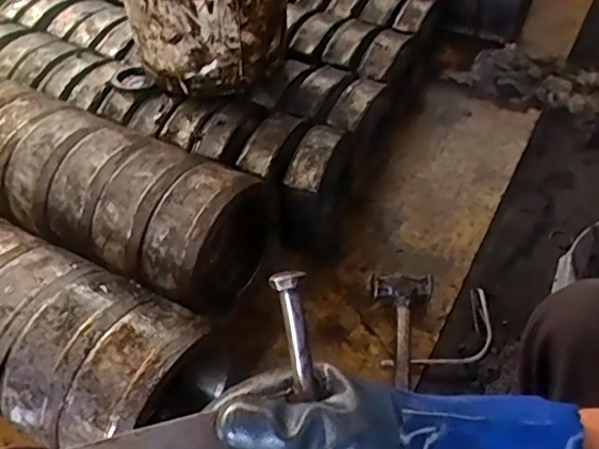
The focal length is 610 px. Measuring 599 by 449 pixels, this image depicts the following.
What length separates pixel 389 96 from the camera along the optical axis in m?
1.199

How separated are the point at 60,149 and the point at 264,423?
0.721 meters

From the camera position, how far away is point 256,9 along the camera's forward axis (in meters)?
0.934

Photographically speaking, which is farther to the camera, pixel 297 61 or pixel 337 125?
pixel 297 61

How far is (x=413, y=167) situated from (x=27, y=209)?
70.3 cm

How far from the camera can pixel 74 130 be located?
91.9 cm

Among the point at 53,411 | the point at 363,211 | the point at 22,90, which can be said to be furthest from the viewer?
the point at 363,211

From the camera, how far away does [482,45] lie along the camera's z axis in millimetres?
1446

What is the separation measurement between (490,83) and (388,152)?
34.4 centimetres

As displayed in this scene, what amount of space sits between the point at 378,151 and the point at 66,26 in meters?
0.677

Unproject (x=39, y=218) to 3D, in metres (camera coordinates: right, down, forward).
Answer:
(-0.393, -0.009, 0.918)

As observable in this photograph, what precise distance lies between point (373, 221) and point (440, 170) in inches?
7.80

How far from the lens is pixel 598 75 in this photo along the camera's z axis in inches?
52.02

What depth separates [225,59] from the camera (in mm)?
987

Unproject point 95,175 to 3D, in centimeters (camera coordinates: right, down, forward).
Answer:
(-29.3, -7.1, 86.9)

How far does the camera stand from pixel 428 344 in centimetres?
92.6

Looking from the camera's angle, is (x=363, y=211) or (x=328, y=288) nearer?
(x=328, y=288)

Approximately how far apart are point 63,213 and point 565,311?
0.700 meters

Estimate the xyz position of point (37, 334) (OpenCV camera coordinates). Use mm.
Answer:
(-300, 126, 694)

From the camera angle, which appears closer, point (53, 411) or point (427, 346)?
point (53, 411)

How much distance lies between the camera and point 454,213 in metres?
1.124

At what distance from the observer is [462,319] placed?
940mm

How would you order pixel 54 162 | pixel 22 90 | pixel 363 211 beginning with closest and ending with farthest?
1. pixel 54 162
2. pixel 22 90
3. pixel 363 211
